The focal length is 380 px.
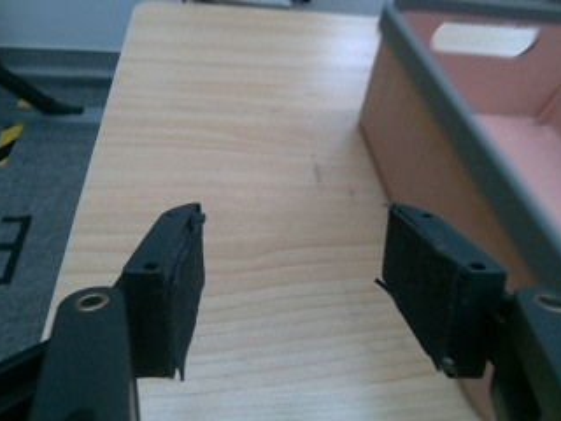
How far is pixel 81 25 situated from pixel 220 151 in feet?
4.132

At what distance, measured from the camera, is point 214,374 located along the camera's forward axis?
6.45 inches

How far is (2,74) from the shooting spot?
96.3 cm

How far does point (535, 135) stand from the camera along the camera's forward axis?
0.334 m

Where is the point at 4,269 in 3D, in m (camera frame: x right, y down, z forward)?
(-0.541, 0.115, 0.705)

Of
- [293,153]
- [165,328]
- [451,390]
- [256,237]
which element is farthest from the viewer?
[293,153]

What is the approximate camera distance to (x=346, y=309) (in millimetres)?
196

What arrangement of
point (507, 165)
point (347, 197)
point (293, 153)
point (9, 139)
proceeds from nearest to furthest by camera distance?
1. point (507, 165)
2. point (347, 197)
3. point (293, 153)
4. point (9, 139)

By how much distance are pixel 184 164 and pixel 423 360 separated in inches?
7.03

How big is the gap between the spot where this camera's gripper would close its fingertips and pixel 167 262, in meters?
0.048

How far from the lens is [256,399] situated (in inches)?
6.32

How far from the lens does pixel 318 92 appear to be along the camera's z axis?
334 mm

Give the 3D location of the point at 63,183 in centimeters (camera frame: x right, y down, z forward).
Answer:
(-51.8, -6.5, 87.4)

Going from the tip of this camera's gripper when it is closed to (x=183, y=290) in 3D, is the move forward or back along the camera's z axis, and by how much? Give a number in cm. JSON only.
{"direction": "back", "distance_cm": 3.4}

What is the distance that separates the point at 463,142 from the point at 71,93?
1263 mm

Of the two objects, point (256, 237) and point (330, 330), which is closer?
point (330, 330)

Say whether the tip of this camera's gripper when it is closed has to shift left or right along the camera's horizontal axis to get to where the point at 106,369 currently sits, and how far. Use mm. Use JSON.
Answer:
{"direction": "left", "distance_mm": 26}

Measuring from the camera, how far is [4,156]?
90.3 cm

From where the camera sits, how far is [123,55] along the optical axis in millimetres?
332

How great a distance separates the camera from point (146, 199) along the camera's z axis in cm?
22.5

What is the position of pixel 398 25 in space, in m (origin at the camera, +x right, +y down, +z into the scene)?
(0.069, -0.108, 0.226)

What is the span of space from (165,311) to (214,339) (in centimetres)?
11.3

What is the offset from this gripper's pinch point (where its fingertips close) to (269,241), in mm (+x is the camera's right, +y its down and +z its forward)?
(-9, 10, 103)

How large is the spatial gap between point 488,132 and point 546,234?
231 mm

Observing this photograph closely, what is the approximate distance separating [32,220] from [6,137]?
0.325m

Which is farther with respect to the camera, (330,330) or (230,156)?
(230,156)

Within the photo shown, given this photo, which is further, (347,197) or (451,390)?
(347,197)
